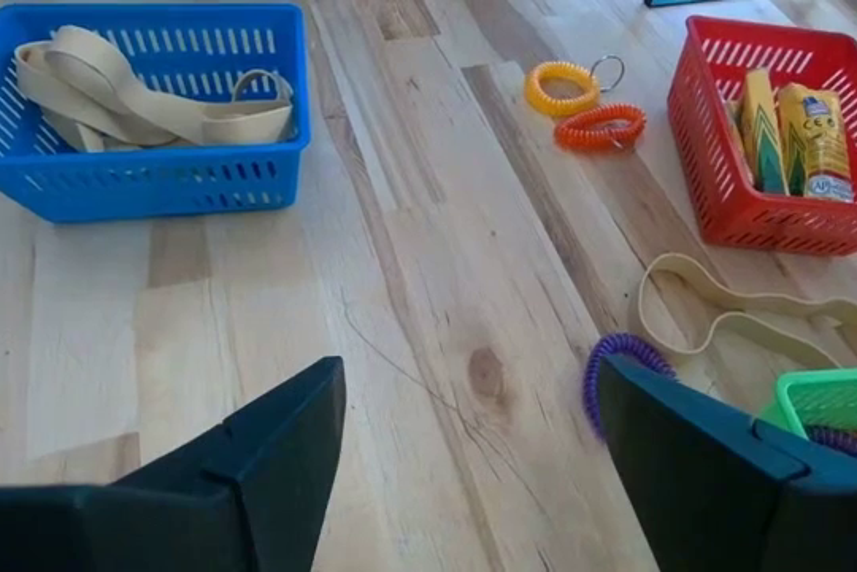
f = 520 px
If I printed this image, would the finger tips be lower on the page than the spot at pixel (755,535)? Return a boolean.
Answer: False.
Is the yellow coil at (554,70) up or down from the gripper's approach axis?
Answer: Up.
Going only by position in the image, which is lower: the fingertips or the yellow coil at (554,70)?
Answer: The fingertips.
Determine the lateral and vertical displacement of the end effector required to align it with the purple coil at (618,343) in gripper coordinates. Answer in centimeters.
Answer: Right: 8.2 centimeters, down: 6.1 centimeters.
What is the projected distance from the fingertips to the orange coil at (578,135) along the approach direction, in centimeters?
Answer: Roughly 24.6 centimeters.
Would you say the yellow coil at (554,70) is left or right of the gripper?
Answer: Right.
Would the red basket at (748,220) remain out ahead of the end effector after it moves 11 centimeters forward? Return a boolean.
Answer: True
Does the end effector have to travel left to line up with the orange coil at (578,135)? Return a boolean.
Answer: False
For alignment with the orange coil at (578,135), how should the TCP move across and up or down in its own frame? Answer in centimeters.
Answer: Right: 8.2 centimeters, up: 3.0 centimeters.
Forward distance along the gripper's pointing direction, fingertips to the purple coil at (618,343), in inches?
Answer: Roughly 5.3 inches.
